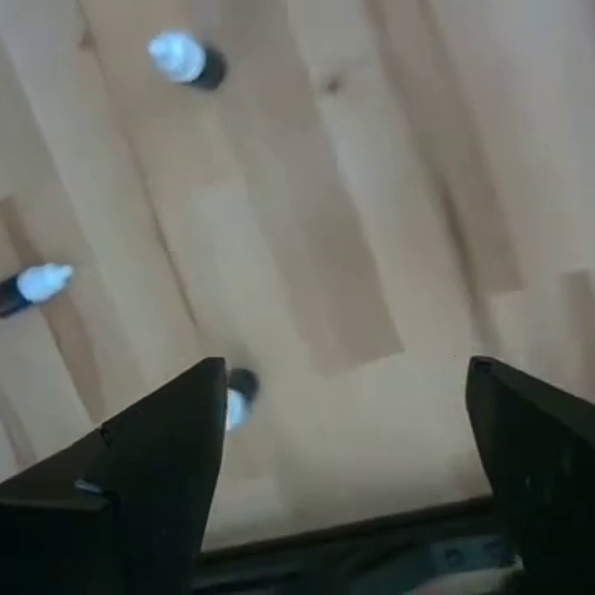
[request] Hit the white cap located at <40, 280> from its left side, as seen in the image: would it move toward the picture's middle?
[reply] yes
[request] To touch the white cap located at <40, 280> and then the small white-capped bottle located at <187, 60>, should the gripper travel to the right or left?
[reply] right
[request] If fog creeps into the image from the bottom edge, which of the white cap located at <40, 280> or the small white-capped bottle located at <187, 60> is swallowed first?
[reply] the white cap
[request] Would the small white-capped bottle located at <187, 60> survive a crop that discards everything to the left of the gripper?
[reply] no
